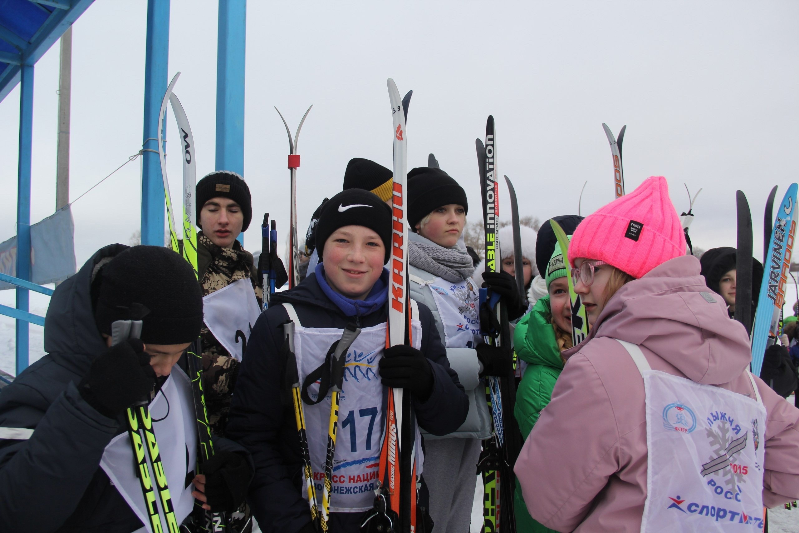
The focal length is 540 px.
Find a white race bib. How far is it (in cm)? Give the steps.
Pixel: (350, 413)
Edge pixels: (340, 330), (355, 510)
Span in the image = sqrt((355 - 340)**2 + (510 - 330)**2) = 181 px
Actual span ~ 44.9 cm
Distance from the camera = focal length * actual span / span in the image = 540 * 44.9 / 181 = 134.0 cm
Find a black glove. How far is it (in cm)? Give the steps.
Pixel: (118, 378)
Edge pixels: (92, 405), (144, 345)
Span in the image = sqrt((144 - 92)**2 + (405 - 345)**2) = 79 px
Actual span ~ 14.1 cm
Distance from the camera = focal length * actual span / span in the image = 540 * 14.1 / 79 = 96.4 cm
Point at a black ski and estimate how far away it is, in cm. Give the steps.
Pixel: (743, 264)
Edge pixels: (740, 190), (746, 333)
Span in the image = sqrt((746 - 740)**2 + (333 - 190)**2) = 143 px
Actual span ~ 48.2 cm
Distance from the camera = focal length * actual span / span in the image = 540 * 48.2 / 143 = 182.0 cm
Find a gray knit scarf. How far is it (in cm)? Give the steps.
Pixel: (439, 259)
Edge pixels: (407, 246), (472, 273)
Span in the image = sqrt((472 - 407)**2 + (273 - 246)**2) = 70 px
Actual span ~ 23.3 cm
Distance from the camera = focal length * actual span / span in the image = 540 * 23.3 / 70 = 179.7 cm
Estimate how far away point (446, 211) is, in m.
1.873
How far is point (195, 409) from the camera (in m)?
1.293
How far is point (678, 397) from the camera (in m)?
1.007
